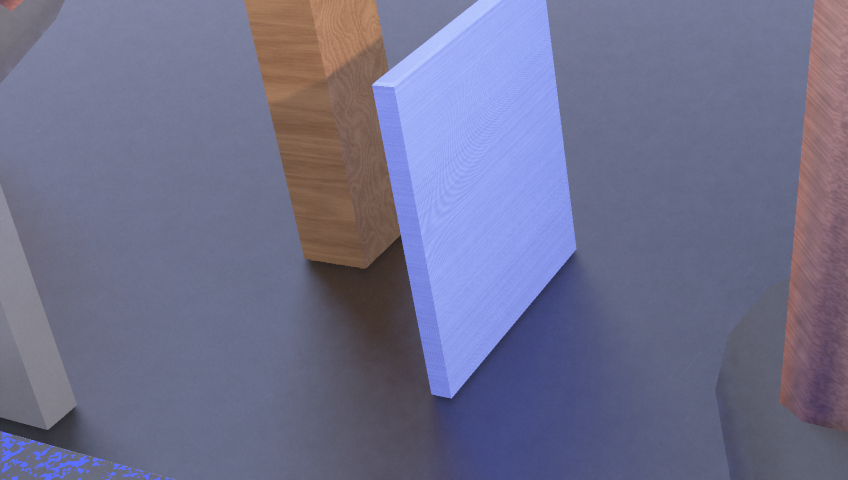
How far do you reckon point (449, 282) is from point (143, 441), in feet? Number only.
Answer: 1.7
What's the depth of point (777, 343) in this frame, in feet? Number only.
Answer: 1.3
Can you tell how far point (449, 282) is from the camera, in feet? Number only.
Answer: 6.6
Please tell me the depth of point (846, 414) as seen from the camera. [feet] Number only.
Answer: 1.1
